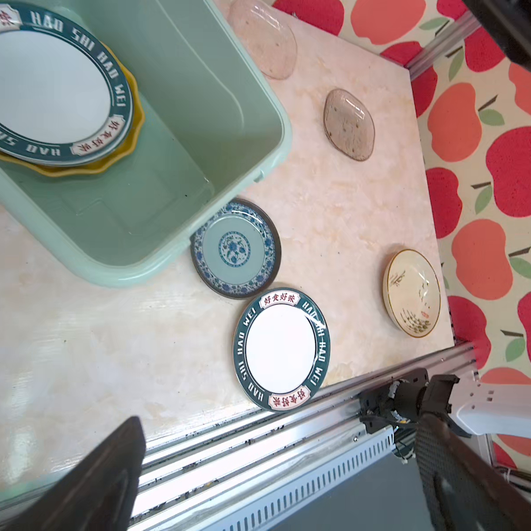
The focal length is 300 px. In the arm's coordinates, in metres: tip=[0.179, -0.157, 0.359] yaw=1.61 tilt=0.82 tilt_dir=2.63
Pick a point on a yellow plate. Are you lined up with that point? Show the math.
Yellow plate: pixel (98, 167)
Where the gripper would land, going straight down: (146, 353)
Error right in the image ≈ -0.078 m
Error up in the image ≈ 0.218 m
Image right, in the arm's axes = (cos(yaw), sin(yaw)) = (cos(1.61), sin(1.61)) = (-0.039, 0.999)
Image up, in the arm's axes = (-sin(yaw), cos(yaw)) = (-0.999, -0.039)
Move = error right × image right + error up × image up = -0.078 × (-0.039, 0.999) + 0.218 × (-0.999, -0.039) = (-0.215, -0.086) m
Target = tip + move = (0.179, -0.157) + (-0.215, -0.086) = (-0.036, -0.243) m
Distance to move = √((-0.215)² + (-0.086)²) = 0.232 m
Lined up (within 0.02 m)? 0.232 ≥ 0.02, so no
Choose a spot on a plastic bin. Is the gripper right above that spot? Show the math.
Plastic bin: pixel (115, 224)
Where the gripper would land, going straight down: (146, 353)
Error right in the image ≈ -0.051 m
Error up in the image ≈ 0.158 m
Image right, in the arm's axes = (cos(yaw), sin(yaw)) = (cos(1.61), sin(1.61)) = (-0.039, 0.999)
Image up, in the arm's axes = (-sin(yaw), cos(yaw)) = (-0.999, -0.039)
Move = error right × image right + error up × image up = -0.051 × (-0.039, 0.999) + 0.158 × (-0.999, -0.039) = (-0.156, -0.057) m
Target = tip + move = (0.179, -0.157) + (-0.156, -0.057) = (0.023, -0.214) m
Distance to move = √((-0.156)² + (-0.057)²) = 0.166 m
Lined up (within 0.02 m)? 0.166 ≥ 0.02, so no
